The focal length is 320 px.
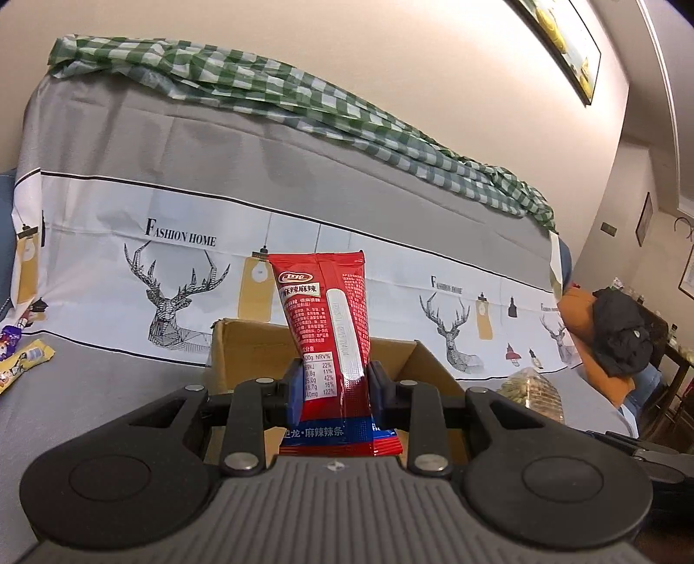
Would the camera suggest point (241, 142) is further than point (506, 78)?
No

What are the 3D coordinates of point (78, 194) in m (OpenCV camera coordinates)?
(-0.423, -0.157, 0.383)

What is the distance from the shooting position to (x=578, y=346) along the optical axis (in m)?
0.972

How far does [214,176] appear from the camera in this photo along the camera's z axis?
49.7cm

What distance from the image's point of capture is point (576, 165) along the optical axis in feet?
3.967

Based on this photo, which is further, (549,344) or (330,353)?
(549,344)

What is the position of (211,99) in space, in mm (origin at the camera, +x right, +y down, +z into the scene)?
(-214, -326, 451)

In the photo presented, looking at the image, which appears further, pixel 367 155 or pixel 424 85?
pixel 424 85

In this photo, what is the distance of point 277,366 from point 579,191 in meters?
1.779

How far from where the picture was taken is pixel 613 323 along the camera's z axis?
0.875m

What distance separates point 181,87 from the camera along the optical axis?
0.420 meters

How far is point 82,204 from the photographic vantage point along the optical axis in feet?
1.286

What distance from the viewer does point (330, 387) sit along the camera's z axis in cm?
13.8

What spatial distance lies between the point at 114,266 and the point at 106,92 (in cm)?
30.4

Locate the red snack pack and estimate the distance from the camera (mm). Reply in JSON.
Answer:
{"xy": [325, 330], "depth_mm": 154}

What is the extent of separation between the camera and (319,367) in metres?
0.142

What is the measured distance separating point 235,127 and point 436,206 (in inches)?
19.59

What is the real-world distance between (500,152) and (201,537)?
1219 mm
